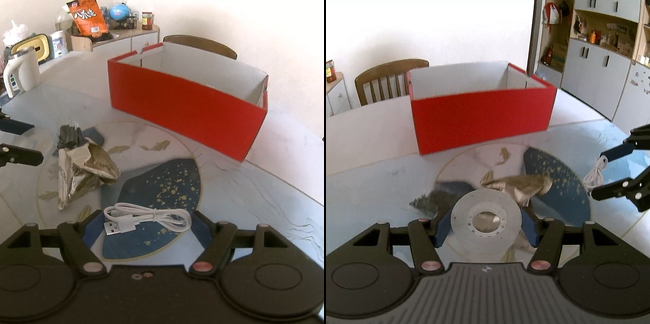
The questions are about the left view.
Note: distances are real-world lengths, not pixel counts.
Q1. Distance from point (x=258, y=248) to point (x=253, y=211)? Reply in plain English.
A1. They're about 205 millimetres apart.

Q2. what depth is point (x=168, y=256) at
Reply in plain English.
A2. 194 millimetres.

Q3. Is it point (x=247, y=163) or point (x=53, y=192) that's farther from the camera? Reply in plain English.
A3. Point (x=247, y=163) sits farther back.

